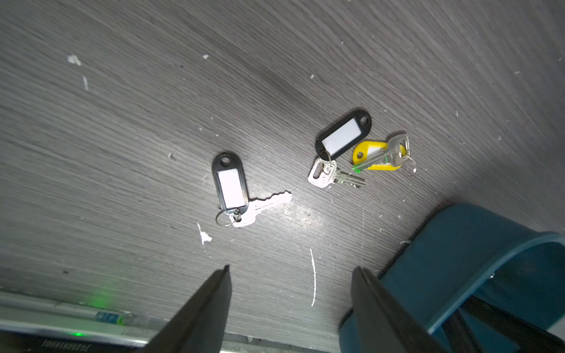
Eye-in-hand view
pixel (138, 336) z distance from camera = 189 millimetres
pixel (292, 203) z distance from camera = 170 millimetres
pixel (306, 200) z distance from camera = 171 millimetres
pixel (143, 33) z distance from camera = 112 millimetres
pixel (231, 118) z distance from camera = 136 millimetres
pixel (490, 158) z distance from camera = 192 millimetres
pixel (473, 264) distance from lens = 151 millimetres
